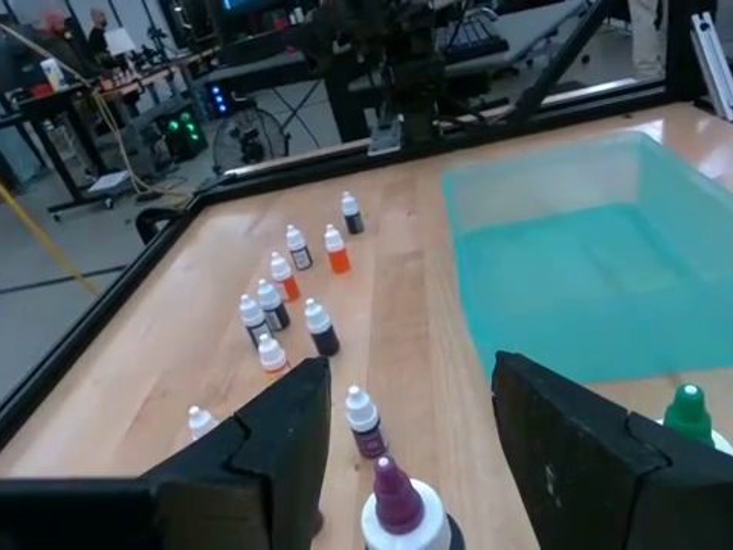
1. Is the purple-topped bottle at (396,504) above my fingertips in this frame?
No.
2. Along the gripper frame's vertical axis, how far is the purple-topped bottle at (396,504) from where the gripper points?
Down: 6 cm.
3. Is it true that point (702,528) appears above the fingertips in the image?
No.
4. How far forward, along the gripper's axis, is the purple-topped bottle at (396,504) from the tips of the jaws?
2 cm.
